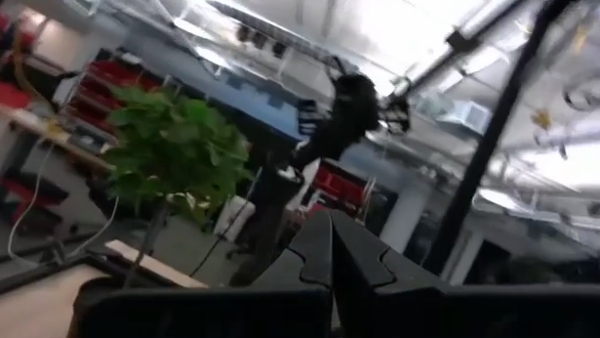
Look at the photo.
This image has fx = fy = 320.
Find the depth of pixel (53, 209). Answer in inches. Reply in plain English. The distance between the lens and pixel (53, 209) is 113.3 inches.
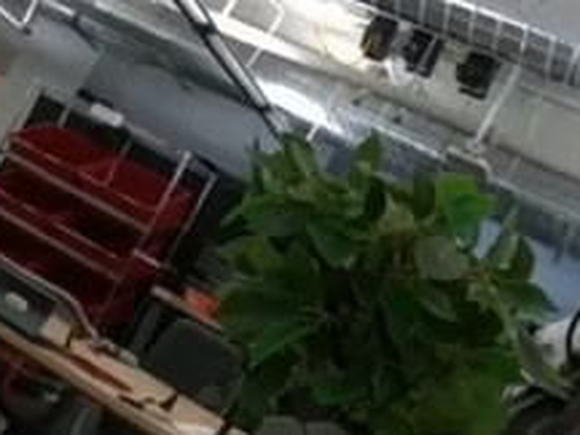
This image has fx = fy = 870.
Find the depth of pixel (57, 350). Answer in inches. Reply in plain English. The distance between the lens and pixel (57, 350) is 100.2 inches.
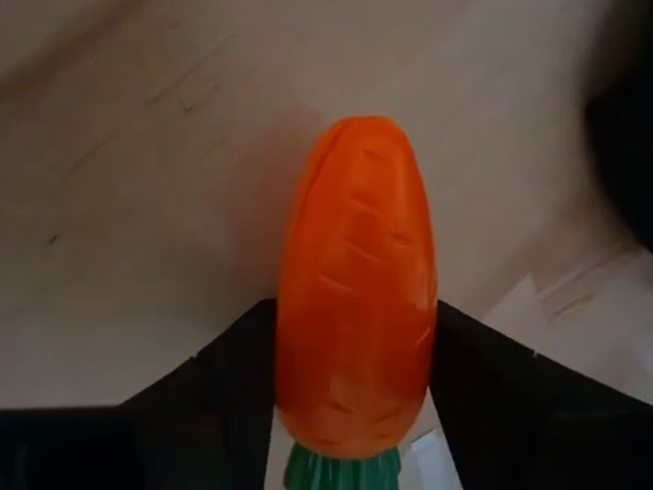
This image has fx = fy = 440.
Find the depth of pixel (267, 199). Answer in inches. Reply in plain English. The distance between the lens and pixel (267, 199) is 3.9 inches.
